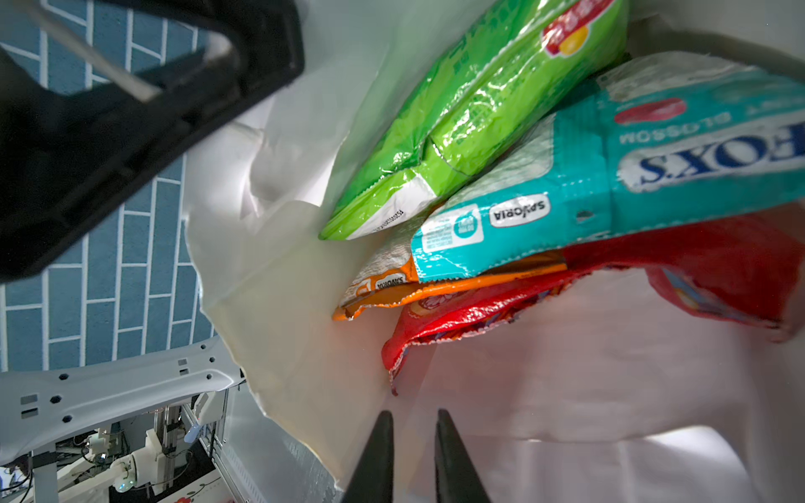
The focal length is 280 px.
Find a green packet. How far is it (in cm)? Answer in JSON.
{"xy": [535, 44], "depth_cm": 9.1}
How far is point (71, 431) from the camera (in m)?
0.256
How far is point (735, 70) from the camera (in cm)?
8.6
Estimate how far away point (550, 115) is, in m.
0.107
